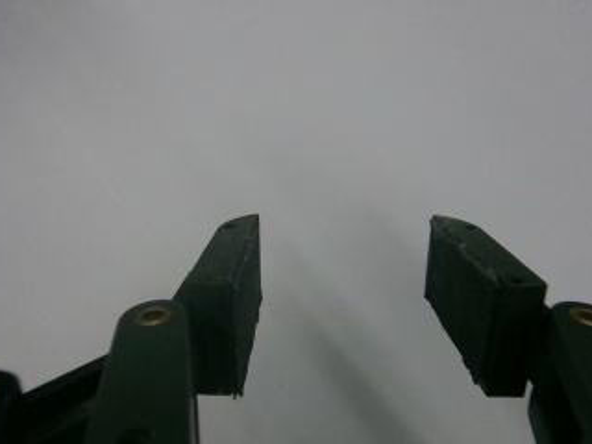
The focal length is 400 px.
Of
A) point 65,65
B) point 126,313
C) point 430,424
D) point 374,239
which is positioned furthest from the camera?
point 65,65

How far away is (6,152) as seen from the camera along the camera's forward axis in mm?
182

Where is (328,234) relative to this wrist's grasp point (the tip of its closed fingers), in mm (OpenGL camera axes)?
(0, 4, -49)

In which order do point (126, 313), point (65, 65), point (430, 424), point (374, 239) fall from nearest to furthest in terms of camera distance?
1. point (126, 313)
2. point (430, 424)
3. point (374, 239)
4. point (65, 65)

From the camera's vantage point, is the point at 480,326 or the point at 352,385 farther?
the point at 352,385

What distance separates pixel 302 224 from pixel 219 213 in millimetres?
34

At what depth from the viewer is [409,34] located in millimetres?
219

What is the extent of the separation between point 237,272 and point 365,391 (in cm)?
8.0

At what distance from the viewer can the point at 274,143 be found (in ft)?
0.60

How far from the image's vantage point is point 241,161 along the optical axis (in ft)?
0.58

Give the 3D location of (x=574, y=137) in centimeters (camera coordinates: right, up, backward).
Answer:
(13.0, 3.9, -18.2)

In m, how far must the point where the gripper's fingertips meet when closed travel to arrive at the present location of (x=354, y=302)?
0.04

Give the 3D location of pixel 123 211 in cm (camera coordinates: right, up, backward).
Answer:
(-7.1, 0.4, -16.7)

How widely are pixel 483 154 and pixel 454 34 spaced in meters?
0.08

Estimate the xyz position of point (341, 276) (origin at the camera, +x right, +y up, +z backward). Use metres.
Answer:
(0.017, -0.021, -0.152)

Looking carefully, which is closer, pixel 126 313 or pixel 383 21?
pixel 126 313

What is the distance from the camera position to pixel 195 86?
20.1 cm

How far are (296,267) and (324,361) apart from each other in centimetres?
3.6

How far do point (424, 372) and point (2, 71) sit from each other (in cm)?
24.1

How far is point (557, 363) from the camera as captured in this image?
0.06 metres

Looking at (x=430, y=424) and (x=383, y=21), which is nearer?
(x=430, y=424)

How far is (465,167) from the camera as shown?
0.575 feet

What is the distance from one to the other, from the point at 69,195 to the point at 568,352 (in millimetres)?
180

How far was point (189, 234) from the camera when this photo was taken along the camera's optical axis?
0.16m

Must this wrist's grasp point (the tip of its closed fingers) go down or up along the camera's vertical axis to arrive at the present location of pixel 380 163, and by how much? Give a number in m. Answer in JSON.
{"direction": "up", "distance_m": 0.034}

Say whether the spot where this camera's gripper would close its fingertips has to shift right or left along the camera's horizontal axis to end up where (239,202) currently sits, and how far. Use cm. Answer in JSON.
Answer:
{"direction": "left", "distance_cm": 3.6}

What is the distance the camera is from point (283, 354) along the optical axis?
0.14 metres
